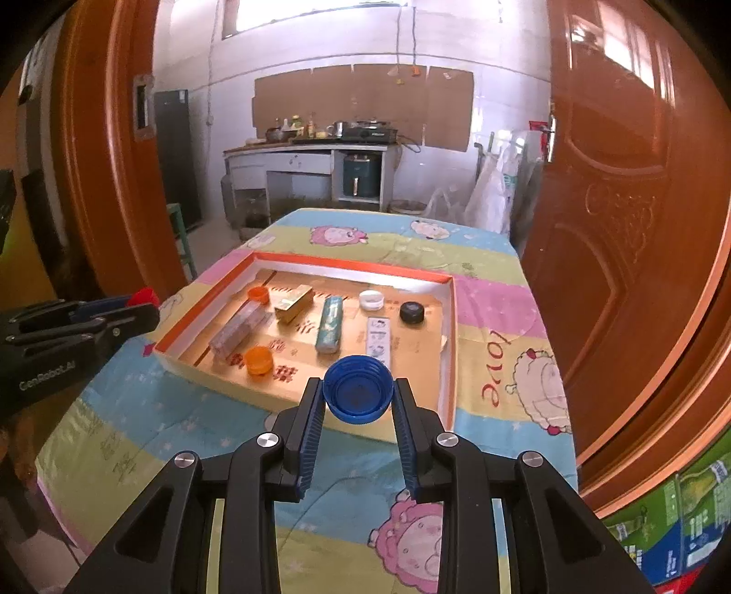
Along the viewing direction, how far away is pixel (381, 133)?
about 1.40 m
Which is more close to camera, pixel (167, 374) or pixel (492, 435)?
pixel (492, 435)
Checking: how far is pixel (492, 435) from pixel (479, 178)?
about 1.61 m
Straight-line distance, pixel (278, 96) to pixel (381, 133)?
about 1.17 m
